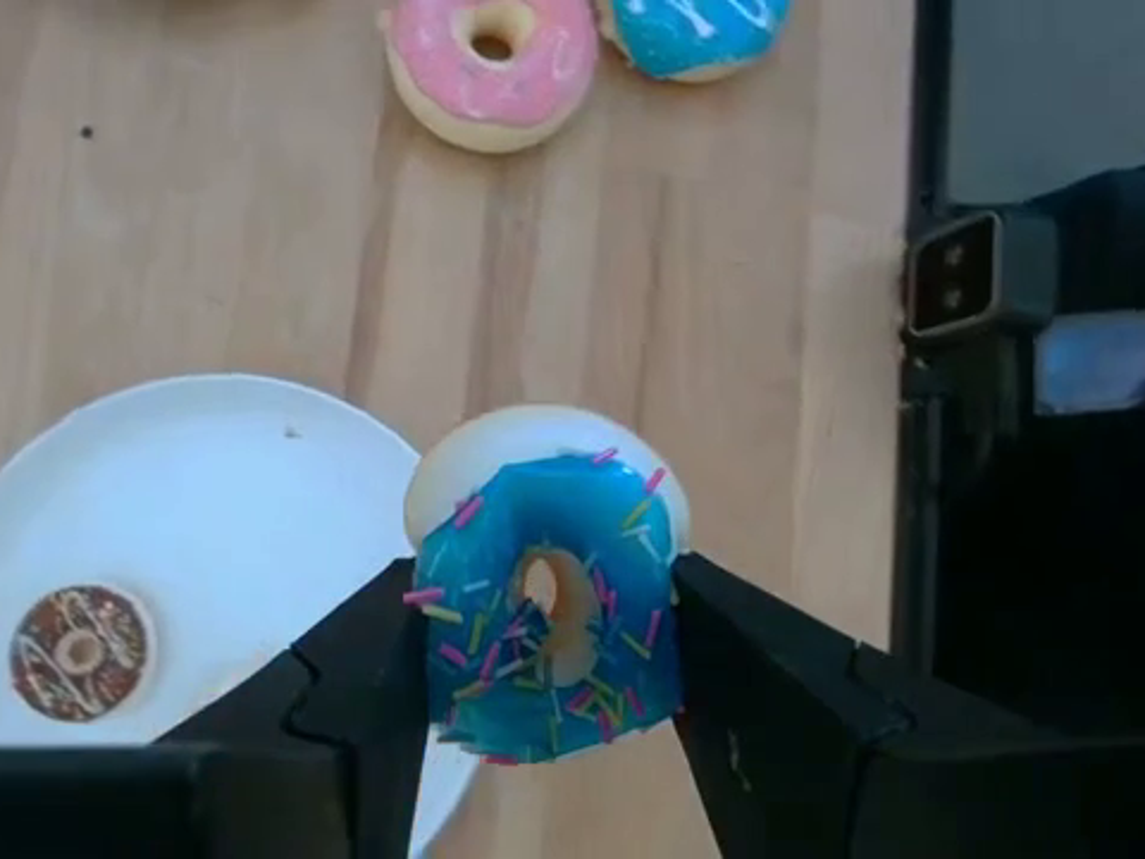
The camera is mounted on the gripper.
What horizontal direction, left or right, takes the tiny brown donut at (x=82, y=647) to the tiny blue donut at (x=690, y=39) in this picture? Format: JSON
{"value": "right"}
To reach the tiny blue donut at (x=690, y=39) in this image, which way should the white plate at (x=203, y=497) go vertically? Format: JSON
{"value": "up"}
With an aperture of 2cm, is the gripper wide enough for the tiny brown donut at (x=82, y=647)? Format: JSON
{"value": false}
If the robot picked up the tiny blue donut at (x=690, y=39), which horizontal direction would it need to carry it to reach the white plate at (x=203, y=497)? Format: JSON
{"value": "left"}
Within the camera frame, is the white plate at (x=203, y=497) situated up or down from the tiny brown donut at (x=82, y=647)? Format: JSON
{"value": "up"}
